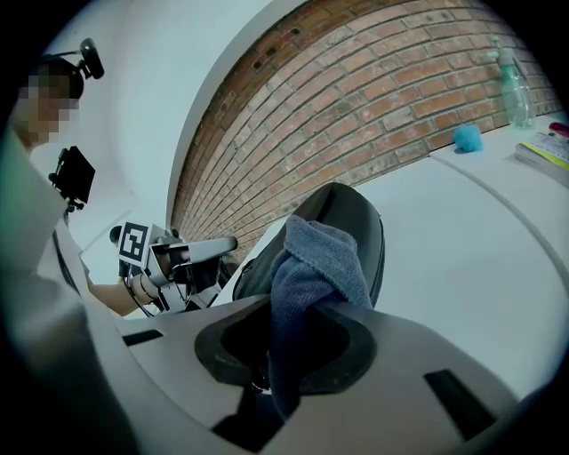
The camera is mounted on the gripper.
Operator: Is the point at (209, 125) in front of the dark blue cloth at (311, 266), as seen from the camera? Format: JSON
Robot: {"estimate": false}
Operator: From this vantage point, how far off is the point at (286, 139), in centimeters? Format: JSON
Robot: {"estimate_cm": 48.3}
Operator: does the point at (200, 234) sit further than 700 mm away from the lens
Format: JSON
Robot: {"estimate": true}
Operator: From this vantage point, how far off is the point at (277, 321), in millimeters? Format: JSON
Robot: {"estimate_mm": 87}
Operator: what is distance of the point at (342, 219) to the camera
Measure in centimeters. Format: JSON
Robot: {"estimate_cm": 17.0}
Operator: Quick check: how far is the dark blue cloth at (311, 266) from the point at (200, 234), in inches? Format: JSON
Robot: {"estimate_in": 65.6}
